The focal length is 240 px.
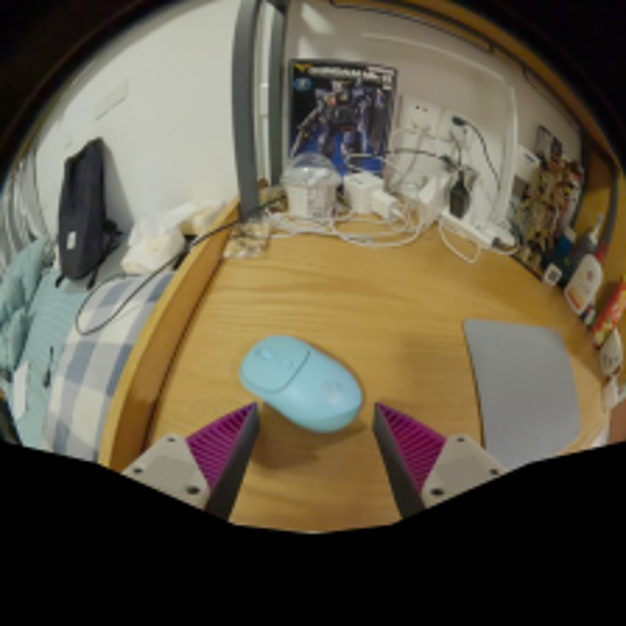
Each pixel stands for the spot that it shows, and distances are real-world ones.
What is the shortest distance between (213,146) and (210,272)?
1.328 ft

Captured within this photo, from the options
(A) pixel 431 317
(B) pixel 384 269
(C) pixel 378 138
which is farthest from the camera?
(C) pixel 378 138

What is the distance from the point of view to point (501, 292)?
31.2cm

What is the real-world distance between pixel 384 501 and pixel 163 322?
266 millimetres

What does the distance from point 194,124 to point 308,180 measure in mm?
403

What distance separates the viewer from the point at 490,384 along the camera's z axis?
0.701 feet

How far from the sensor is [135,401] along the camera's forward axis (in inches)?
6.55

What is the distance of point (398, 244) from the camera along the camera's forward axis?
0.37 meters

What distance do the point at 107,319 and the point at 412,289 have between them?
1.511 feet

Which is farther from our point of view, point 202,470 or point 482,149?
point 482,149

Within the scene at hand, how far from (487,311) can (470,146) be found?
0.40m

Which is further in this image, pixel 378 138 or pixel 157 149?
pixel 157 149

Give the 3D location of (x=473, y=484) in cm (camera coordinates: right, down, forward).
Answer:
(5.9, 6.4, 5.6)

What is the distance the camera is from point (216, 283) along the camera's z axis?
302 mm

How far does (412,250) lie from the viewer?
1.180ft

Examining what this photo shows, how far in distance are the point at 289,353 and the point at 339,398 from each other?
0.189 feet

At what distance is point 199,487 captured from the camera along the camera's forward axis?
65mm

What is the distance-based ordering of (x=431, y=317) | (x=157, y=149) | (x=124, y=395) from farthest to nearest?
(x=157, y=149)
(x=431, y=317)
(x=124, y=395)

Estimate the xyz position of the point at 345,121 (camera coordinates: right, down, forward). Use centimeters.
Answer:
(5.7, -34.6, 34.0)

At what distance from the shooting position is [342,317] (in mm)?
272

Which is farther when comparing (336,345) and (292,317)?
(292,317)

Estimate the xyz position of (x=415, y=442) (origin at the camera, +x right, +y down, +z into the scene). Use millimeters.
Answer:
(51, 66, 103)

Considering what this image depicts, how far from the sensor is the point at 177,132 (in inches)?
16.60
